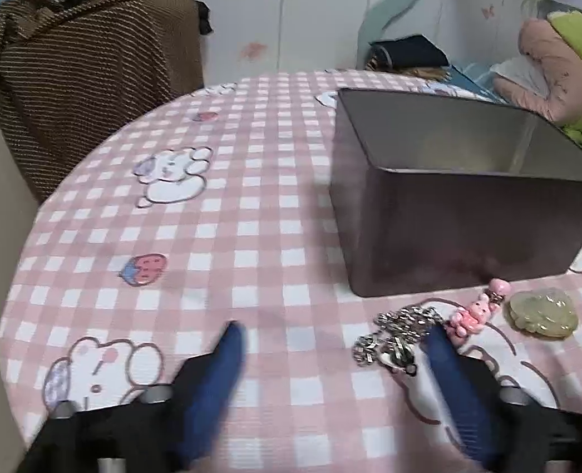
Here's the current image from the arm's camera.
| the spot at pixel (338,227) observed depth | 186mm |
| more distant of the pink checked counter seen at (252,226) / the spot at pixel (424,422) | the pink checked counter seen at (252,226) |
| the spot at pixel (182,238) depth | 187mm |
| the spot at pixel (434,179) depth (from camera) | 113mm |
